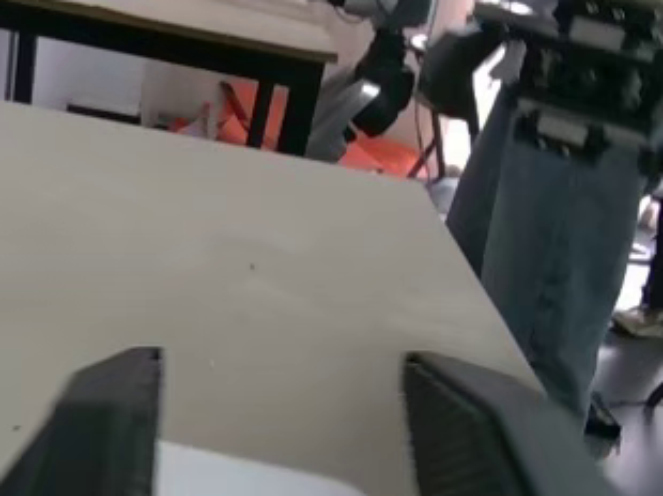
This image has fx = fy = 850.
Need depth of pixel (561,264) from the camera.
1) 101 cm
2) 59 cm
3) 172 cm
1)
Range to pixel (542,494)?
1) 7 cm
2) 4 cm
1)
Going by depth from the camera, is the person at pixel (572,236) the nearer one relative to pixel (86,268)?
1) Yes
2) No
2)
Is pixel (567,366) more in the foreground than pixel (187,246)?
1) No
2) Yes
1)
